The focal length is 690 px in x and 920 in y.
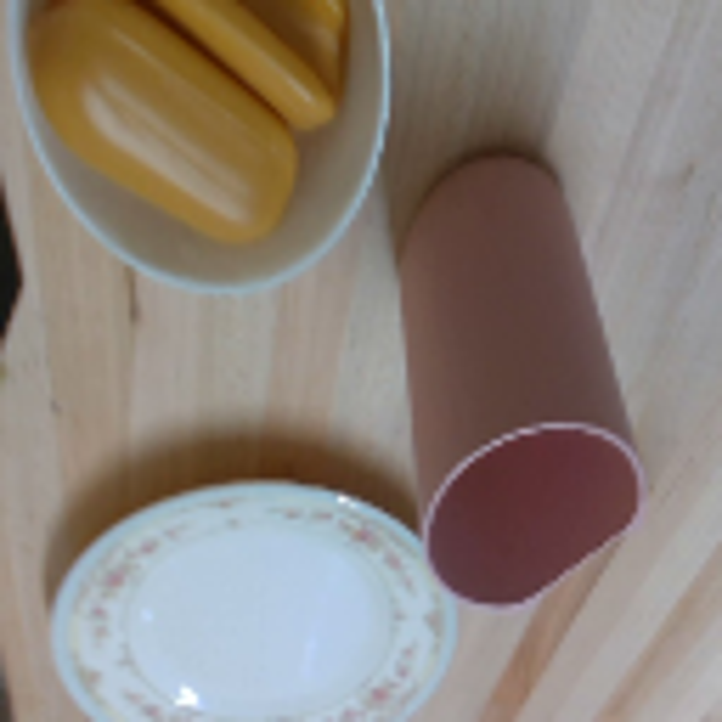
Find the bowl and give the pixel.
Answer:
(341, 200)

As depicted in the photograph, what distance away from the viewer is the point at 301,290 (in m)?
0.302

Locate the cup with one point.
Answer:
[521, 352]

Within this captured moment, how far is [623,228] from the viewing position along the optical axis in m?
0.298

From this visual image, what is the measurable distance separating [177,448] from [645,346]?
231 mm

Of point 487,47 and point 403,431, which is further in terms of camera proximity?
point 403,431

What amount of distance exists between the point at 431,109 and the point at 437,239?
0.037 m

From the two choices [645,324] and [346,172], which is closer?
[346,172]

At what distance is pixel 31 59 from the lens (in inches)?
7.77

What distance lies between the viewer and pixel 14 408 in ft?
1.065

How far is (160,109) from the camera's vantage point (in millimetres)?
207

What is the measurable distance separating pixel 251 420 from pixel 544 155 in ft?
0.541

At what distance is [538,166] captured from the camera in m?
0.278

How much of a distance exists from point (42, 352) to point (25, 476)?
0.226 ft

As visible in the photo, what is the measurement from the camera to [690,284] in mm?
317

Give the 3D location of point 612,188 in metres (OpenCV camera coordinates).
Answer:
(0.102, -0.052, 0.287)

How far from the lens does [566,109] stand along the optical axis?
0.874 feet

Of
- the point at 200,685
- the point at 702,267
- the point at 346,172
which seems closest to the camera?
the point at 346,172

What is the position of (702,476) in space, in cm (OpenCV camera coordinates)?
(18.8, 4.9, 38.9)
